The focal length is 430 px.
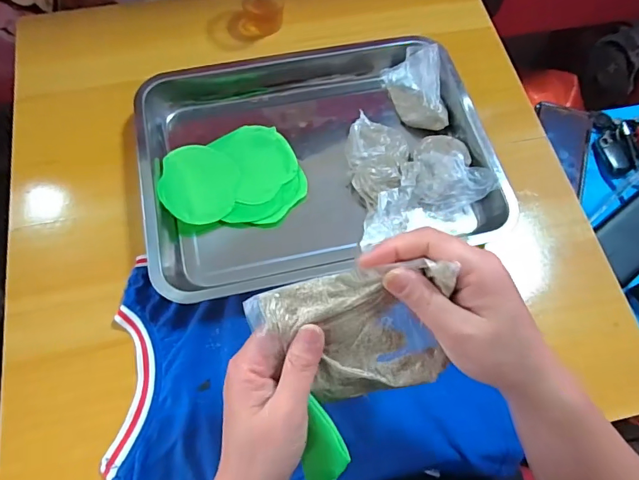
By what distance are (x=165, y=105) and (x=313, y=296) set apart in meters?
0.35

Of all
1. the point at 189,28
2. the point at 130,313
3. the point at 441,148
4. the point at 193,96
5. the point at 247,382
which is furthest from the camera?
the point at 189,28

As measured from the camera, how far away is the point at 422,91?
0.51 meters

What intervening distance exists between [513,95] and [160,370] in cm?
51.7

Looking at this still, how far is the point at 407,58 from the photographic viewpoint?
0.52m

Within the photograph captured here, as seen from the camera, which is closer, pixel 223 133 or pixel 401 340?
pixel 401 340

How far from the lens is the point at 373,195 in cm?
45.3

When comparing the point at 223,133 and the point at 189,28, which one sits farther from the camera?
the point at 189,28

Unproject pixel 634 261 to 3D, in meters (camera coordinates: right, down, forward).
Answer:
(0.394, 0.027, 0.541)

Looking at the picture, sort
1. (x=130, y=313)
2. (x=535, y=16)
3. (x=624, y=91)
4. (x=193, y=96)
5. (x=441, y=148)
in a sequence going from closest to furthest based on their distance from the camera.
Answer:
1. (x=130, y=313)
2. (x=441, y=148)
3. (x=193, y=96)
4. (x=624, y=91)
5. (x=535, y=16)

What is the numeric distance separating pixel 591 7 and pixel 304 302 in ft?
4.12

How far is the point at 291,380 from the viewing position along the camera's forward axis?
0.25 metres

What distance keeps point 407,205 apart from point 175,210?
23.8 centimetres

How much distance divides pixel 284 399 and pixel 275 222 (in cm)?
23.0

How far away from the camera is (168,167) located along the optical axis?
1.486ft

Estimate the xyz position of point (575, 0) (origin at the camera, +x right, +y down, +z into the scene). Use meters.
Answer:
(0.664, -0.622, 1.124)

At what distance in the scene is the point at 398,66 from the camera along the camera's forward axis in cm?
53.0

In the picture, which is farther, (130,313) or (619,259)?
(619,259)

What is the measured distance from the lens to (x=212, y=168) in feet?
1.52

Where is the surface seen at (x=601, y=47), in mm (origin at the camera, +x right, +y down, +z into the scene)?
(700, -476, 1073)

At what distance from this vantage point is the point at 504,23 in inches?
49.48

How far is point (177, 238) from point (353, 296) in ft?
0.81

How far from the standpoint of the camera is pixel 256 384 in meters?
0.25
